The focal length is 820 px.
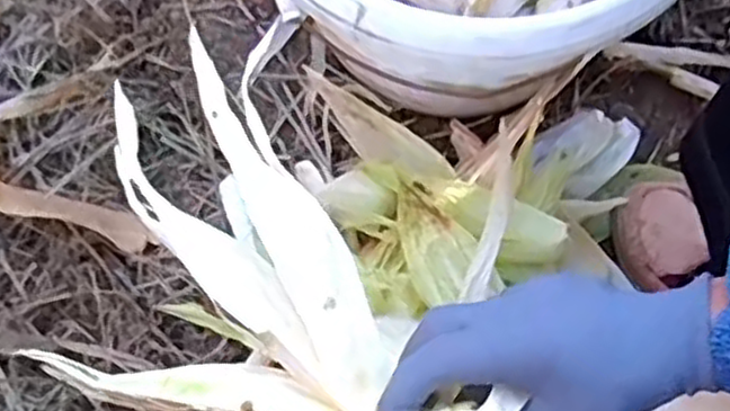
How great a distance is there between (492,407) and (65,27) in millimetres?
573

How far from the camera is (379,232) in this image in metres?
0.65

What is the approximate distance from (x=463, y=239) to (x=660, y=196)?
7.51 inches

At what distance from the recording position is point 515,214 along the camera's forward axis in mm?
637

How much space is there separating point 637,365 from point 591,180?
1.219 feet

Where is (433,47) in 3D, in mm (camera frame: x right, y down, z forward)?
(38, -81, 436)

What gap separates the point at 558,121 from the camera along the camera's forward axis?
765mm

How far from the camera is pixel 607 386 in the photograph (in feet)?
1.15

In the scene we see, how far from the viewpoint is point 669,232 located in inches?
25.70

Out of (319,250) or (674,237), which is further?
(674,237)

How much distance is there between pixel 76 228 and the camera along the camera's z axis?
2.628ft

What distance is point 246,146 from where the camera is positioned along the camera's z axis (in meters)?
0.38

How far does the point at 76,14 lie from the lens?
0.81 meters

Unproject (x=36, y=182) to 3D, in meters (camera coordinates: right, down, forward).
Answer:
(-0.307, -0.018, 0.826)

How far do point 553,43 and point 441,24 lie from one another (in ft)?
0.20

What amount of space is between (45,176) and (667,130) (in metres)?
0.59

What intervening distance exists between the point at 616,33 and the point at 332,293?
0.687 feet

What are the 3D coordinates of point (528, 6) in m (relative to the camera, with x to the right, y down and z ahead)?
(0.130, -0.153, 0.641)

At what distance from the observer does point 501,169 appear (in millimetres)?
604
